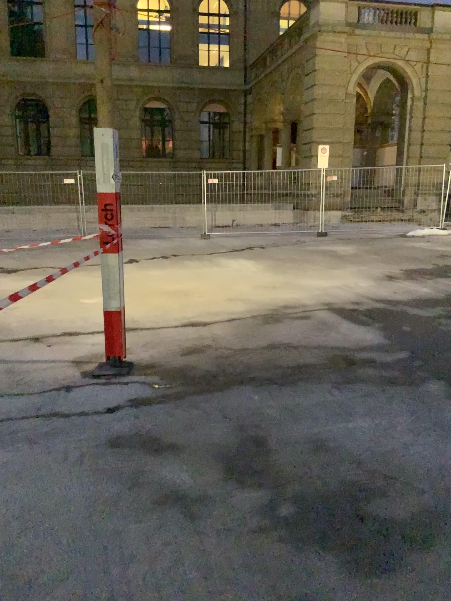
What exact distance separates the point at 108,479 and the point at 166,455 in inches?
14.7

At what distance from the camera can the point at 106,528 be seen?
2.31m

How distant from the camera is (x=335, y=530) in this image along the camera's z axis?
2254mm

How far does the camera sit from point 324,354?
457cm

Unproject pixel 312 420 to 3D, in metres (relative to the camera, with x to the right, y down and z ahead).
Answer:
(0.58, 0.84, 3.31)

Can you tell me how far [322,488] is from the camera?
8.42 feet

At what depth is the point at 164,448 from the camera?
3.01 m

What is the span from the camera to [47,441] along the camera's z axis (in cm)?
312

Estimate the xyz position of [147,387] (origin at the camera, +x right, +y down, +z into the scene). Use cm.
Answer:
(-60, 74, 394)

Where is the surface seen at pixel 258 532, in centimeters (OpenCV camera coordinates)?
(15, 108, 225)

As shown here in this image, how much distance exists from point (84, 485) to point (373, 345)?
3075 mm

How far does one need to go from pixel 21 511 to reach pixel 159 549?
77 cm

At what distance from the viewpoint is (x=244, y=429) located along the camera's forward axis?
10.6 ft

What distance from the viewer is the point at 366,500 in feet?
8.07

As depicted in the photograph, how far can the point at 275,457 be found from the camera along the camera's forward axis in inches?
113

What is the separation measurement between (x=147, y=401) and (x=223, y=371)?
0.81m

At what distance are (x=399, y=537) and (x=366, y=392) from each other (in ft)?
5.19
